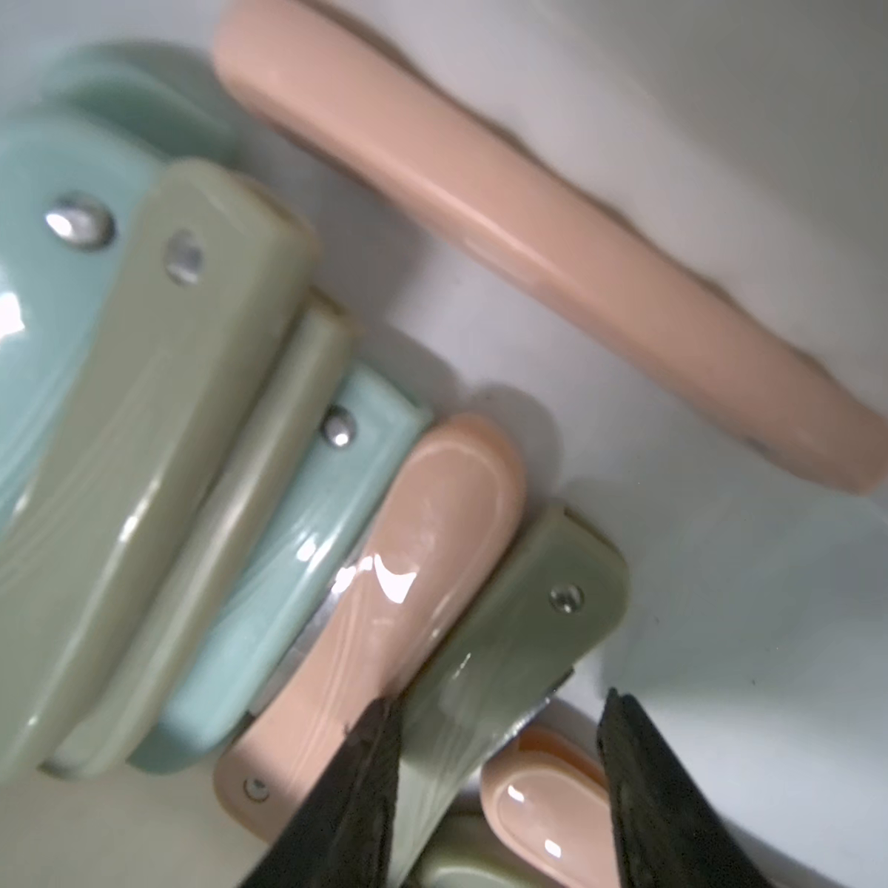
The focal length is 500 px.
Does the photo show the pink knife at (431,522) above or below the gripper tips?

above

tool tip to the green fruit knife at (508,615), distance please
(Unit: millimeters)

20 mm

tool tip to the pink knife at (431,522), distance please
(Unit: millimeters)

40 mm

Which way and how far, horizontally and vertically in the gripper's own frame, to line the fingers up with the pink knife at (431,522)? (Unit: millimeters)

left 11 mm / up 37 mm

